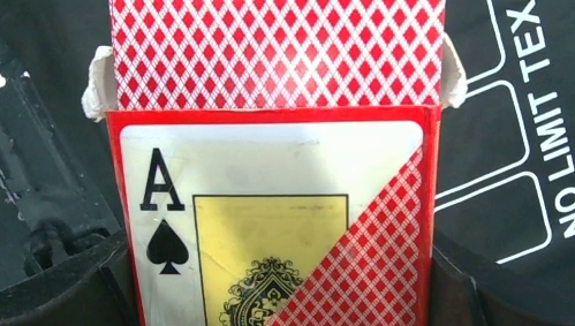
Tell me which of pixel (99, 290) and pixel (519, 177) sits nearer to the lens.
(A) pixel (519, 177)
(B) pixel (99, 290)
(B) pixel (99, 290)
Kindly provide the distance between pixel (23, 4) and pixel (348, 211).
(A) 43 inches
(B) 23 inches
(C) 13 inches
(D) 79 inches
(C) 13 inches
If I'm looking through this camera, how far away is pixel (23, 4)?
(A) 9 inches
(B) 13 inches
(B) 13 inches
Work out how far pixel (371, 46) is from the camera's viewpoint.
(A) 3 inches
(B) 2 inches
(A) 3 inches
